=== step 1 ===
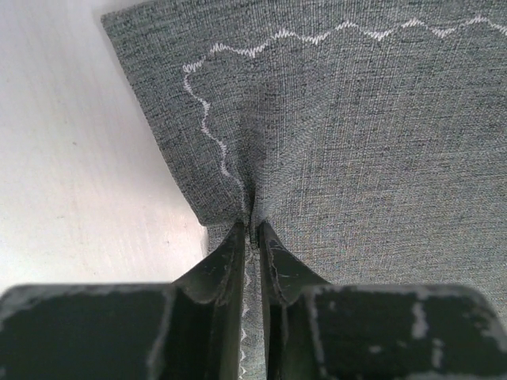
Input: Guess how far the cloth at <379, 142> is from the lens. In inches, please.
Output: 5.1 inches.
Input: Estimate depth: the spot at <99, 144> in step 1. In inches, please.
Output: 4.8 inches.
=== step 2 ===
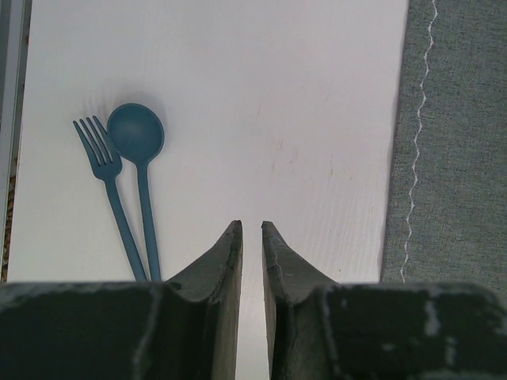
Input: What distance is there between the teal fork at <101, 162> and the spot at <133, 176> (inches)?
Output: 1.0 inches.
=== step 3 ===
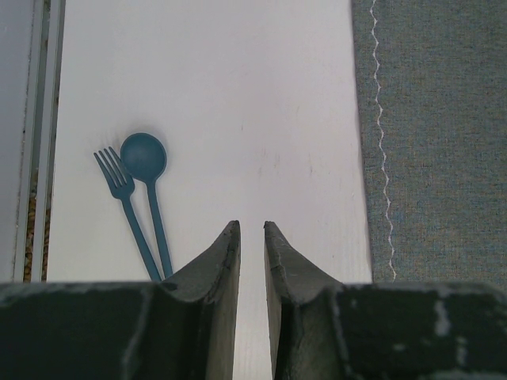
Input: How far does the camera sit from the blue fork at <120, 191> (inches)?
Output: 11.5 inches.
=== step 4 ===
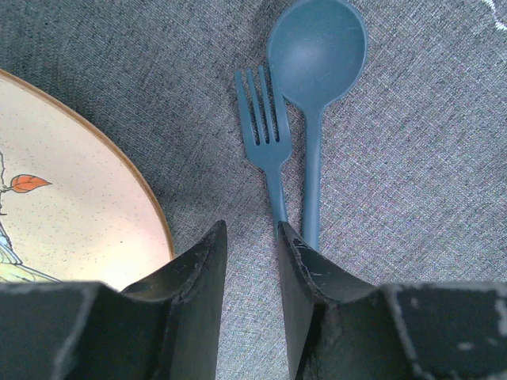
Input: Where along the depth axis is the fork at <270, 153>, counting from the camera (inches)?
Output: 5.9 inches.
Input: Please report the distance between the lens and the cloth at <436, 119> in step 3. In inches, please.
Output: 11.8 inches.
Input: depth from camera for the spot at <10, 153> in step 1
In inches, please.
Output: 4.8 inches.
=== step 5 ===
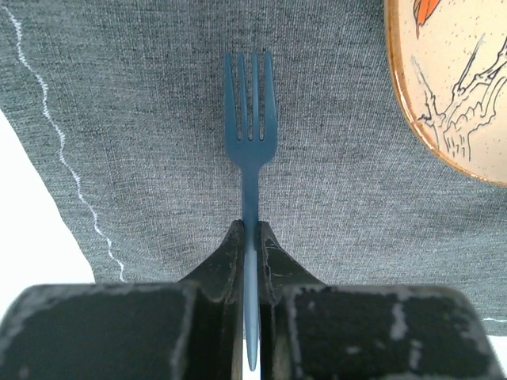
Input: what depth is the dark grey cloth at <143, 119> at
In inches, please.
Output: 5.4 inches.
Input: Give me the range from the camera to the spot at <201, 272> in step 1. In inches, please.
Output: 3.4 inches.
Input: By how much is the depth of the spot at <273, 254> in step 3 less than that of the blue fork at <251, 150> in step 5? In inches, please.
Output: 1.1 inches.
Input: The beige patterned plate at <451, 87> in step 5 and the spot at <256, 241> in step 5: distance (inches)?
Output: 3.8 inches.
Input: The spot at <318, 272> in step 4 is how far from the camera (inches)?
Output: 3.3 inches.
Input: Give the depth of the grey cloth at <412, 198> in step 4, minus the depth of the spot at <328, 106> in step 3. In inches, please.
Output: -5.7 inches.
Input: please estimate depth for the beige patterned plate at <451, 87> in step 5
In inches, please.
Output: 4.6 inches.
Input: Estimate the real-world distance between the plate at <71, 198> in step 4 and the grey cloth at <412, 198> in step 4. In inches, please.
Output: 6.8 inches.
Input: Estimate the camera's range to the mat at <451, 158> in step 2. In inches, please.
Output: 10.3 inches.
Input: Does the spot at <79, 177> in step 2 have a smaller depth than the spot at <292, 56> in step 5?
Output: Nope.
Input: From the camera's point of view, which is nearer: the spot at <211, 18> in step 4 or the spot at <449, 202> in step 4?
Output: The spot at <211, 18> in step 4.
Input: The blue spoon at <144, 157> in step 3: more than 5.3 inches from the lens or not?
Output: Yep.
